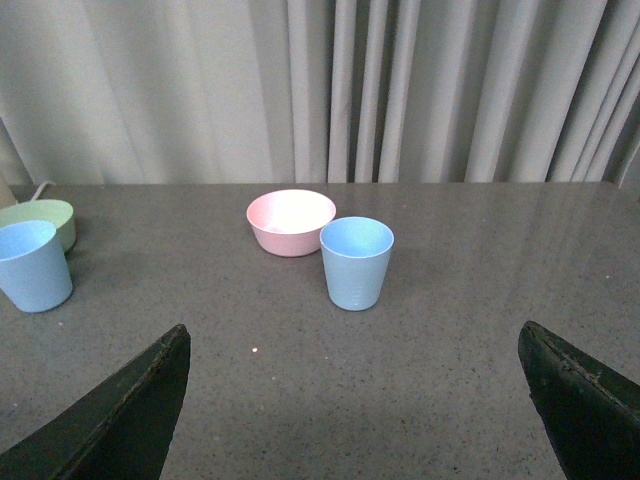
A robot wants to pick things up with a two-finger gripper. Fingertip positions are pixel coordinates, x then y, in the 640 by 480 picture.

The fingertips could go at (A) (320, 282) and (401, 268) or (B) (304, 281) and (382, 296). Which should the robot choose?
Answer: A

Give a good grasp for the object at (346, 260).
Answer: [[313, 268], [392, 281]]

